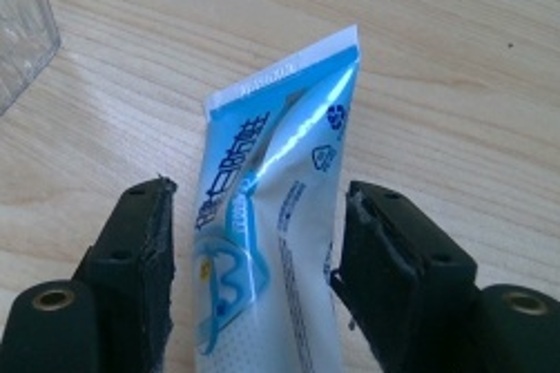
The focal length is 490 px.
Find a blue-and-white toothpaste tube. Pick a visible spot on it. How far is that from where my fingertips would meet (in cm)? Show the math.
Where the fingertips would meet: at (258, 231), depth ≈ 11.2 cm
Blue-and-white toothpaste tube: at (268, 356), depth ≈ 10.2 cm
Forward = object depth − fingertip depth = 10.2 − 11.2 = -1.0 cm
Right of the fingertips ≈ 0.1 cm
Down from the fingertips ≈ 2.6 cm
Distance = √(forward² + right² + down²) = √((-1.0)² + 0.1² + 2.6²) = 2.8 cm
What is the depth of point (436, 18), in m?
0.18
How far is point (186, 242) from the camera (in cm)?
15.0
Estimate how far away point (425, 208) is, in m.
0.16
